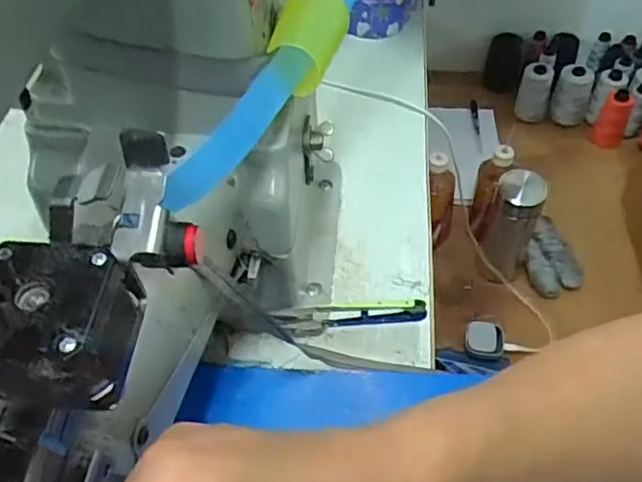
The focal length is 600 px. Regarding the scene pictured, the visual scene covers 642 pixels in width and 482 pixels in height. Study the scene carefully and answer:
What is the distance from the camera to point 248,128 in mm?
356

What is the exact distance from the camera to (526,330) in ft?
3.256

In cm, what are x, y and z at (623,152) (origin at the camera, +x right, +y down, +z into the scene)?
(59.3, -17.3, 114.0)

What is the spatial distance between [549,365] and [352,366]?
169 millimetres

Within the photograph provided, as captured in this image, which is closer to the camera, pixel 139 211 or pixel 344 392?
pixel 139 211

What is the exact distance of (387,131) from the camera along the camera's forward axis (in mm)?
622

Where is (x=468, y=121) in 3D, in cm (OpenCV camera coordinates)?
(29.4, -23.7, 117.2)

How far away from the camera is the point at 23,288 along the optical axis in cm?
19.0

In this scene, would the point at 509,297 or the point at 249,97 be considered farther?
the point at 509,297

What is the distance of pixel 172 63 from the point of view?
0.327 m

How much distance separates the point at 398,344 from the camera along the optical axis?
0.465 m

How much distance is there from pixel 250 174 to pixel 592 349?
0.216 metres

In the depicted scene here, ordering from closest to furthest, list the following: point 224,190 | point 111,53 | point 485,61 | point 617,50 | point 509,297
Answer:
point 111,53, point 224,190, point 509,297, point 617,50, point 485,61

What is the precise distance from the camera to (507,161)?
910 millimetres

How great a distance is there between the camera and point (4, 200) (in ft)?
1.409

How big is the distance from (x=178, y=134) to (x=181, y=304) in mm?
107

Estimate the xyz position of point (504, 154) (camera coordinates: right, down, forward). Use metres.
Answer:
(0.279, -0.132, 0.898)

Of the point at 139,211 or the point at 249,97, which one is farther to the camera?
the point at 249,97

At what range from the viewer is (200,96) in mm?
342

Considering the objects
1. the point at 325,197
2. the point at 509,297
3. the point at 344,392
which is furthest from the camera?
the point at 509,297

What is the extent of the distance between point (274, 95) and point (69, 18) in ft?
0.365

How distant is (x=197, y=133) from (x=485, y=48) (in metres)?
0.967

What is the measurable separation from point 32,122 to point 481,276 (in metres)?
0.779
